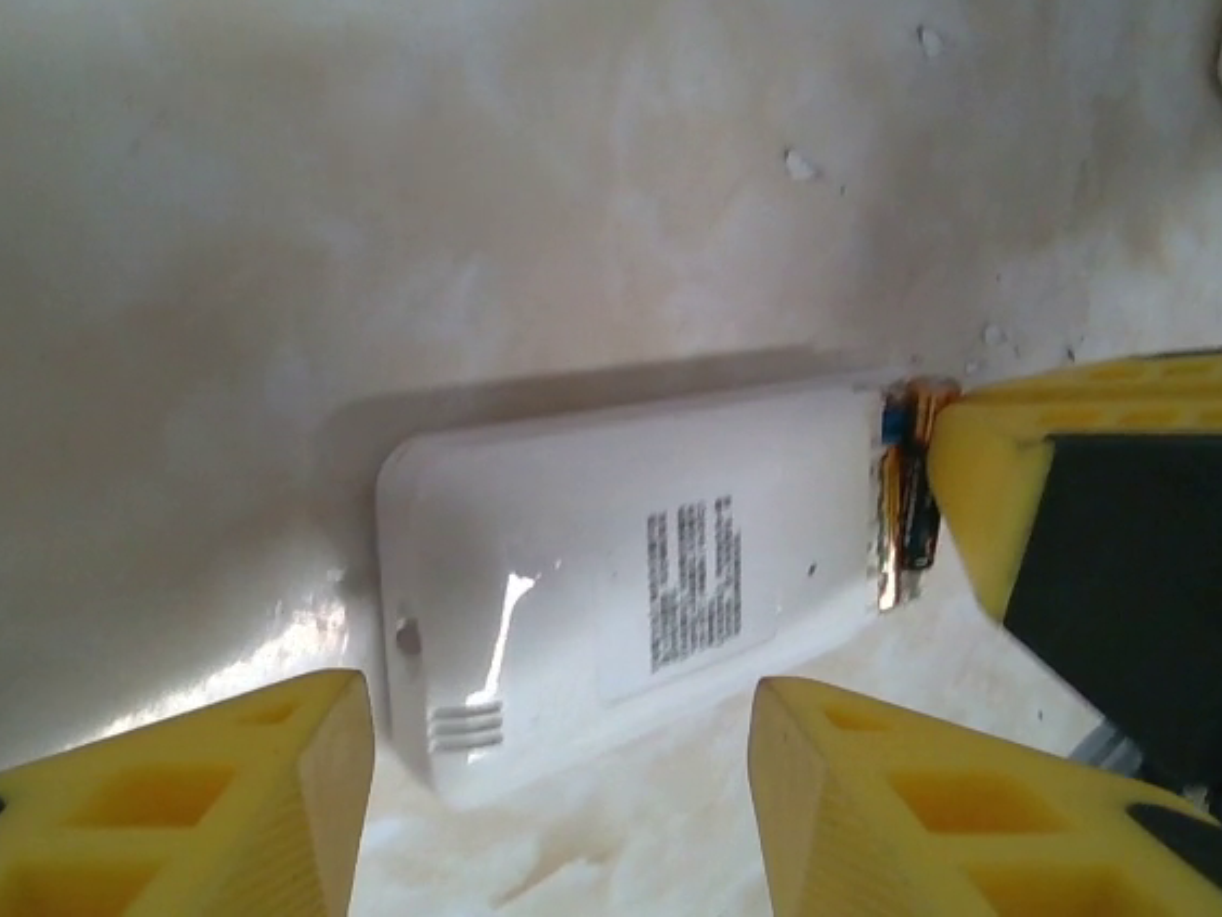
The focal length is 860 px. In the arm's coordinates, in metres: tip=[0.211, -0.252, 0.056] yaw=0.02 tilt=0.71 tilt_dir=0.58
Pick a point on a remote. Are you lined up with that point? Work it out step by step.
Remote: pixel (614, 592)
Where the gripper would land if lowered vertically: (433, 631)
Offset right in the image ≈ 0.029 m
Offset up in the image ≈ 0.002 m
Image right, in the arm's axes = (cos(yaw), sin(yaw)) = (cos(0.02), sin(0.02)) = (1.000, 0.020)
Image up, in the arm's axes = (-sin(yaw), cos(yaw)) = (-0.020, 1.000)
Move = offset right × image right + offset up × image up = 0.029 × (1.000, 0.020) + 0.002 × (-0.020, 1.000) = (0.029, 0.003) m
New position = tip + move = (0.211, -0.252) + (0.029, 0.003) = (0.240, -0.249) m
Distance to move = √(0.029² + 0.003²) = 0.029 m
Lined up (within 0.02 m)? 0.029 ≥ 0.02, so no
